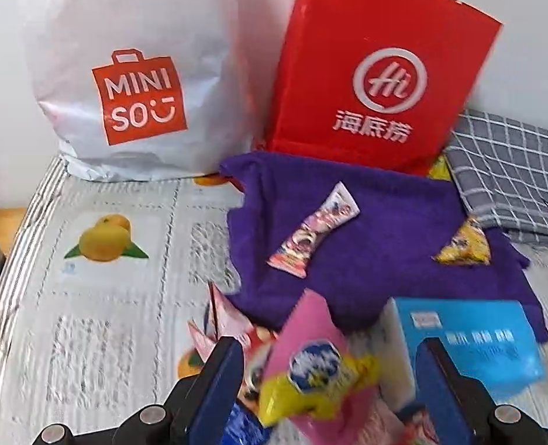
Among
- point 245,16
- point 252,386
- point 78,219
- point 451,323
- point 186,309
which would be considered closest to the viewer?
point 252,386

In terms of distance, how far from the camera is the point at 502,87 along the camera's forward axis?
48.9 cm

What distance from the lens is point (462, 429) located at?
0.063 m

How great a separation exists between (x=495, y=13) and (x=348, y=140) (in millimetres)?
314

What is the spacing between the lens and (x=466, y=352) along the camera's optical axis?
0.245 m

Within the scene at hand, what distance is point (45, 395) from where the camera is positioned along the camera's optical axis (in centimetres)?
22.3

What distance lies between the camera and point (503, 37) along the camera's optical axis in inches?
16.62

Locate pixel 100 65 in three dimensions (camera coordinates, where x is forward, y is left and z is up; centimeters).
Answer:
(29.8, 17.3, 15.3)

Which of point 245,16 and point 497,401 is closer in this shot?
point 497,401

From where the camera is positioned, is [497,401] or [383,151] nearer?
[497,401]

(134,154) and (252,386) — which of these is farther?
(134,154)

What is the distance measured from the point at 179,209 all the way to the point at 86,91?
0.167 meters

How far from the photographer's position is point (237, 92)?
36.8cm

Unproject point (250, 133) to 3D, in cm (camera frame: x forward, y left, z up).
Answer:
(43.0, 3.1, 10.9)

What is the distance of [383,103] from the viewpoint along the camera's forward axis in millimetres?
389

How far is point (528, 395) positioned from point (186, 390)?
0.374 meters

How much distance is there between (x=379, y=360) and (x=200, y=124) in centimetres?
28.7

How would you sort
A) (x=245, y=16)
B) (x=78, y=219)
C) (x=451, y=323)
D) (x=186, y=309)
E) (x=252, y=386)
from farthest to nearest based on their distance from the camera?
1. (x=245, y=16)
2. (x=78, y=219)
3. (x=186, y=309)
4. (x=451, y=323)
5. (x=252, y=386)

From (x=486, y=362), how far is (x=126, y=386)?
0.955 ft

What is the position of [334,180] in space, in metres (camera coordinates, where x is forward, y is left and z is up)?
(0.441, -0.074, 0.053)

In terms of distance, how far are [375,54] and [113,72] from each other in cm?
26.7

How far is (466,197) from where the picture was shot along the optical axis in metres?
0.427

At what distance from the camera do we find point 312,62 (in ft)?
1.160
